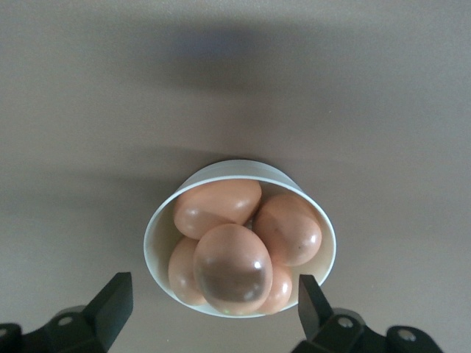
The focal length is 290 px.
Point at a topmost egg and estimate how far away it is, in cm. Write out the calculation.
Location: (210, 205)
Opposite edges: (173, 220), (261, 191)
Size in pixels = √((261 − 173)² + (220 − 191)²) = 93 px
Real size ≈ 5.8 cm
Distance = focal length × real size ÷ size in pixels = 290 × 5.8 ÷ 93 = 18.1 cm
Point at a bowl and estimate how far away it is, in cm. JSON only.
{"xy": [163, 235], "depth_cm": 19.3}
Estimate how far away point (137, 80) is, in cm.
17.3
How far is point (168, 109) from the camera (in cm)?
18.2
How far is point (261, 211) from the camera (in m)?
0.180
